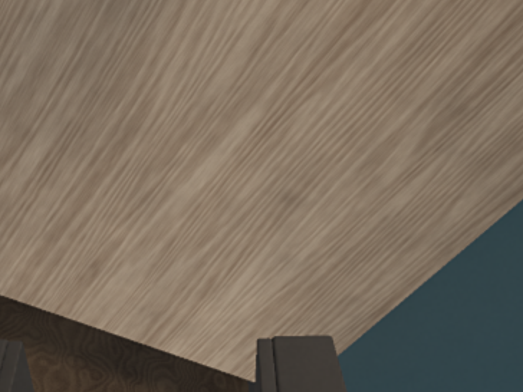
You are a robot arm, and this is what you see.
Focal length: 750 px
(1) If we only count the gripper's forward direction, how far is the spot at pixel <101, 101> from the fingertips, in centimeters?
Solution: 37.8 cm
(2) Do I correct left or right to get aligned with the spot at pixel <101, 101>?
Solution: left
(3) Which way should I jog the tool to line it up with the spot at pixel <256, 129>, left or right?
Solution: right
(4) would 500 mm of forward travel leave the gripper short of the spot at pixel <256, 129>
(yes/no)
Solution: no
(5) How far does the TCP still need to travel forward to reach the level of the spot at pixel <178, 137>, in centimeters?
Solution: 38.1 cm
